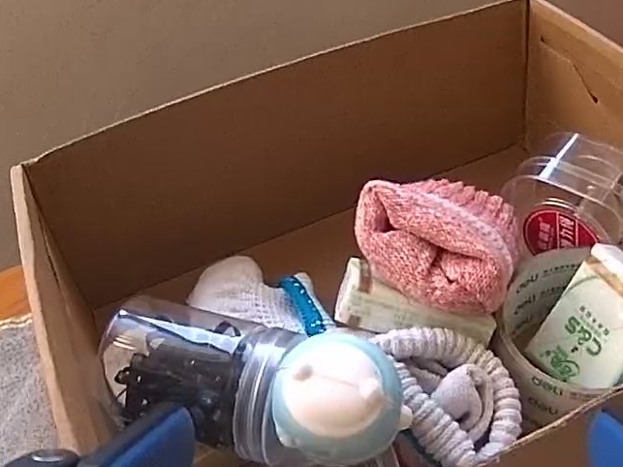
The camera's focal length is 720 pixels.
If the cardboard box at x=263, y=163 were picked up and set down at the pink knitted sock, it would have traveled across the image to the right.
Toward the pink knitted sock, the cardboard box at x=263, y=163 must move in the image in this vertical direction: down.
